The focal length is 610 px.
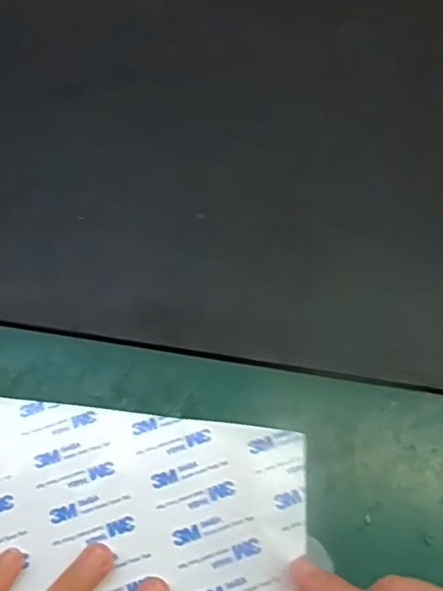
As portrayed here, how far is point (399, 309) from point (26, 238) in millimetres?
217

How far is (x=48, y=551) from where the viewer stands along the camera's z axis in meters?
0.28

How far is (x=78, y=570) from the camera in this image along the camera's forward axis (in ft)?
0.90

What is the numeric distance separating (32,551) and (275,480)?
12.2 cm

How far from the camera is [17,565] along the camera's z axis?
275 millimetres

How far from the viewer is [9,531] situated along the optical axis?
0.29 metres

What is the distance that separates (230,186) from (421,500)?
0.670ft

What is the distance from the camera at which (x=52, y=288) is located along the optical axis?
336mm

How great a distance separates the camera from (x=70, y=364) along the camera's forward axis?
0.33 metres

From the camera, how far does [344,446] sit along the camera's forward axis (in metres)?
0.32

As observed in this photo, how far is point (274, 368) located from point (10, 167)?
209 mm

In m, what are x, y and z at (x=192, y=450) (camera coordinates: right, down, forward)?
(-0.017, 0.078, 0.315)

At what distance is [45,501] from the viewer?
0.29 metres

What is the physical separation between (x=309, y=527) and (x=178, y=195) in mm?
201

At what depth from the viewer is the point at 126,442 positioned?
0.31 m

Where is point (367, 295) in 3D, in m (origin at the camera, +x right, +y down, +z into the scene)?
(0.079, -0.001, 0.362)

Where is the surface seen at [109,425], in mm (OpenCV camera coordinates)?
(-60, 67, 315)
